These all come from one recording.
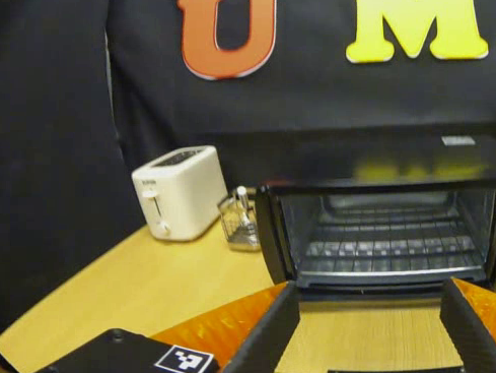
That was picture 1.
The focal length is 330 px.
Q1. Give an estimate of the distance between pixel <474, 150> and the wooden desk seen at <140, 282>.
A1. 59.6 cm

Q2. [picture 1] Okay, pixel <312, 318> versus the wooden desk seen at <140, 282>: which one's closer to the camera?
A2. Pixel <312, 318>

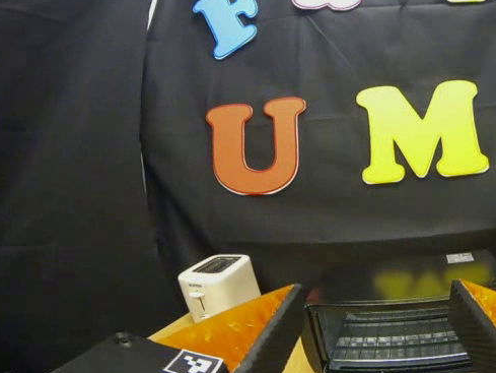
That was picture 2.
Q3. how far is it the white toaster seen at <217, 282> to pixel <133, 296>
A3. 45.6 cm

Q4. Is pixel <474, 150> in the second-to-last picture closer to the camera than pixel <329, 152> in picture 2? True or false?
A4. True

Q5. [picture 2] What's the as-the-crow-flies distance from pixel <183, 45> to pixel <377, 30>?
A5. 65.2 cm

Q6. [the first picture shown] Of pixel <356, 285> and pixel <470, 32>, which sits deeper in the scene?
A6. Pixel <470, 32>

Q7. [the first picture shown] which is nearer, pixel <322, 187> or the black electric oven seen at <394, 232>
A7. Pixel <322, 187>

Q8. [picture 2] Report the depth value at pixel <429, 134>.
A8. 71.6 cm

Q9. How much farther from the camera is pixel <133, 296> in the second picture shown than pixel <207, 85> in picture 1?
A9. 15.2 cm

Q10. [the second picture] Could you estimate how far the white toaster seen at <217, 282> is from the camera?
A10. 65.9 cm

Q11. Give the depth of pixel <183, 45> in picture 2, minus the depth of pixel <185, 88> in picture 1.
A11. 21.0 cm

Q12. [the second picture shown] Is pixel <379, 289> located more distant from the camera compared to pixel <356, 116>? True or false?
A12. False

